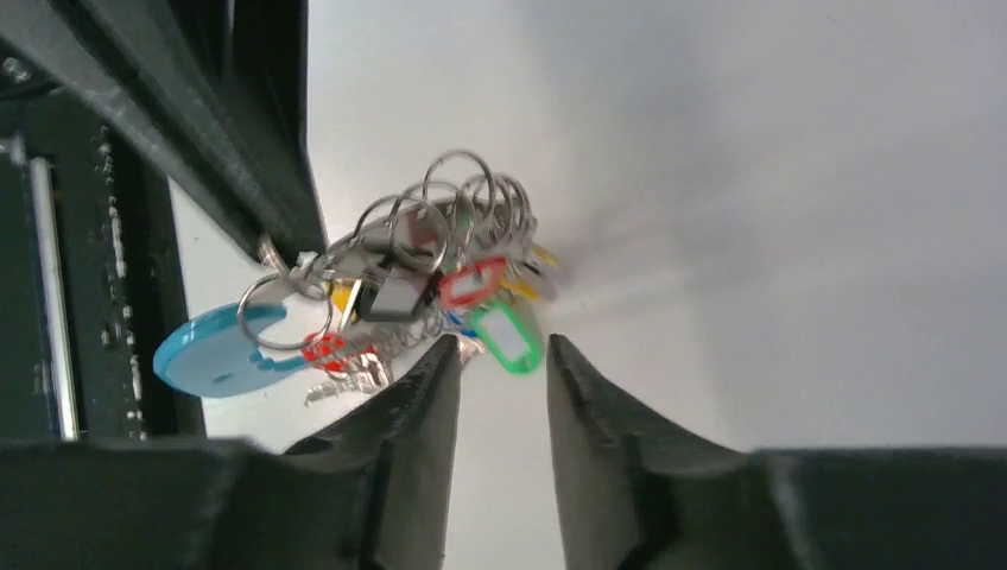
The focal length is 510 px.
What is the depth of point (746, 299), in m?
0.268
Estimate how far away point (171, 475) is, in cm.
3.2
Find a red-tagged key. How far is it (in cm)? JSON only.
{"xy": [470, 285], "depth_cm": 14.2}
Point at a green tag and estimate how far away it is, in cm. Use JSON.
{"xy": [512, 343], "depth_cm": 27.9}
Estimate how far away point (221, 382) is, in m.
0.154
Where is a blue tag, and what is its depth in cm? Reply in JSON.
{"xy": [211, 365], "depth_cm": 13.8}
